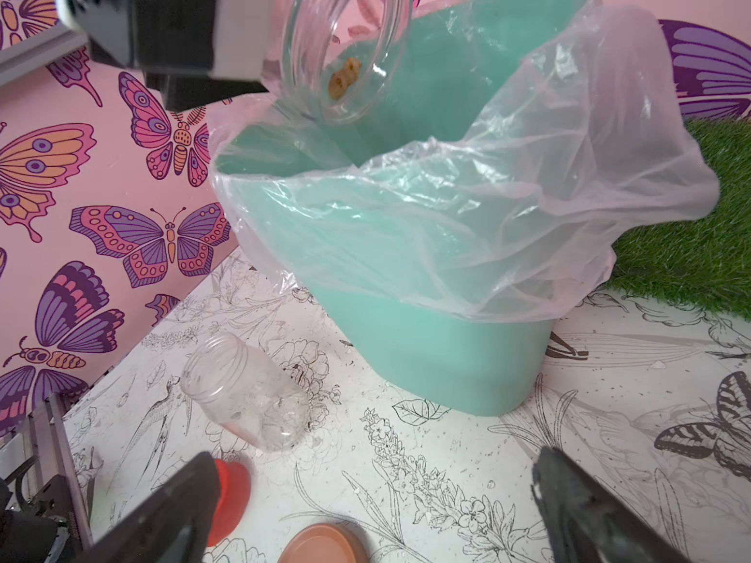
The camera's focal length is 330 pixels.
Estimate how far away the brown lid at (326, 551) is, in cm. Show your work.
Real span ≈ 7.1 cm
Opposite edges: (283, 551), (365, 551)
Span in pixels = 365 - 283 = 82 px
Distance = focal length · real span / span in pixels = 330 · 7.1 / 82 = 28.6 cm
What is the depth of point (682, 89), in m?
0.381
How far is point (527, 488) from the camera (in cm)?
26.1
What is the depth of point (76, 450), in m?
0.486
